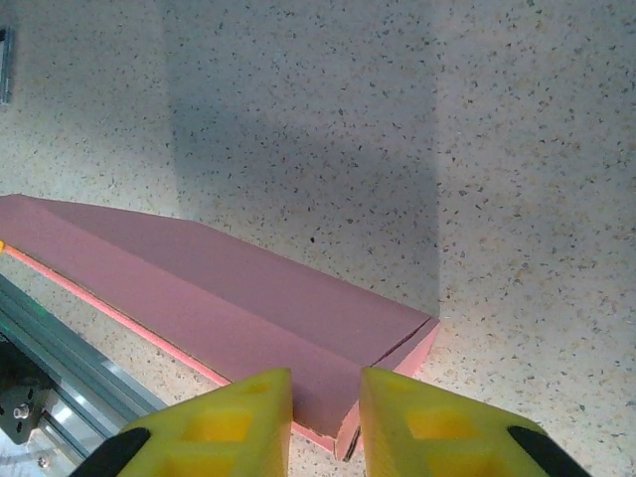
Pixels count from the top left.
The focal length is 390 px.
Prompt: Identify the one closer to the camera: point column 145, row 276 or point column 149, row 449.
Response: Point column 149, row 449 is nearer.

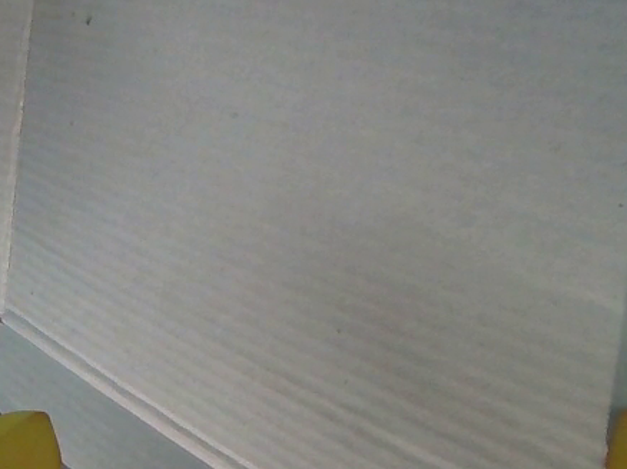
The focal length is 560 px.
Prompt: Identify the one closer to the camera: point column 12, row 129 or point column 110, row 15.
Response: Point column 110, row 15 is nearer.

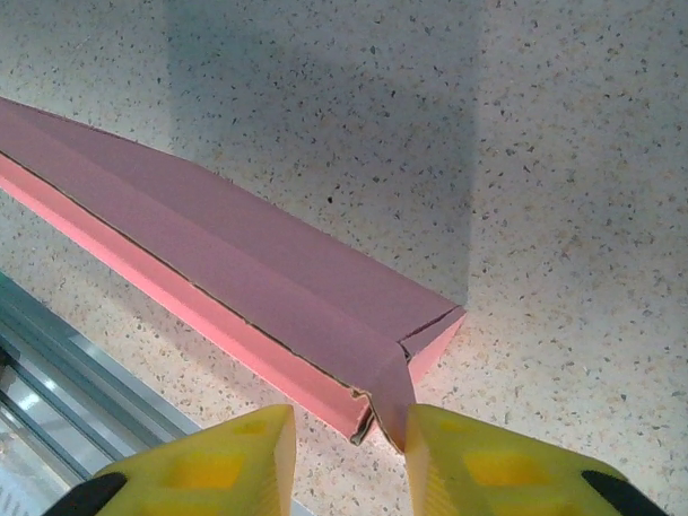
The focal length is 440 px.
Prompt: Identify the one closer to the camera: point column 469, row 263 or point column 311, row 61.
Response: Point column 469, row 263 is nearer.

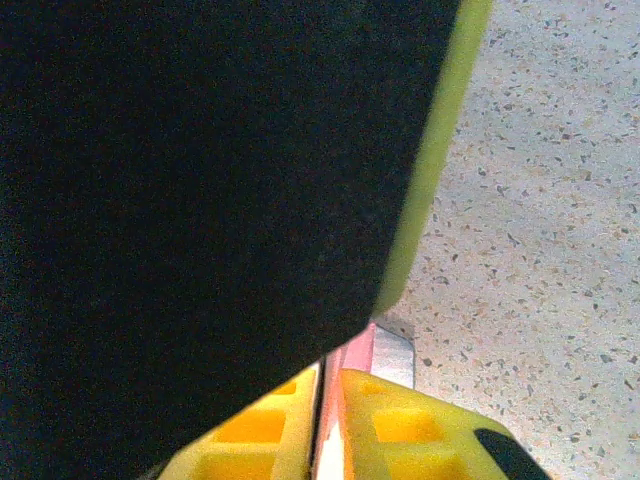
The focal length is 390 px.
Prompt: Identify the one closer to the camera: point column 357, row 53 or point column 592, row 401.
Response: Point column 357, row 53 is nearer.

